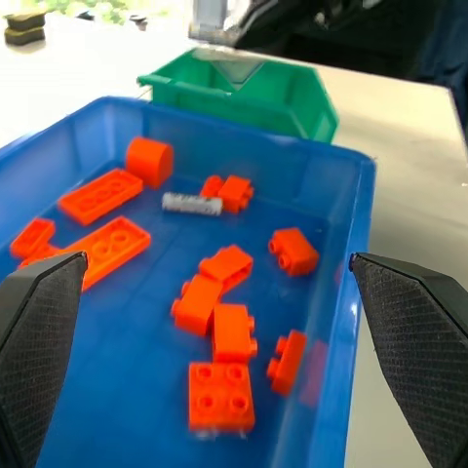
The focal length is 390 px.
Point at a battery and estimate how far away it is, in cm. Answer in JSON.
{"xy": [192, 202], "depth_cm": 29.3}
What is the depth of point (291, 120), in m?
0.295
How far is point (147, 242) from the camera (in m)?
0.261
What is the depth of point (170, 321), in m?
0.225
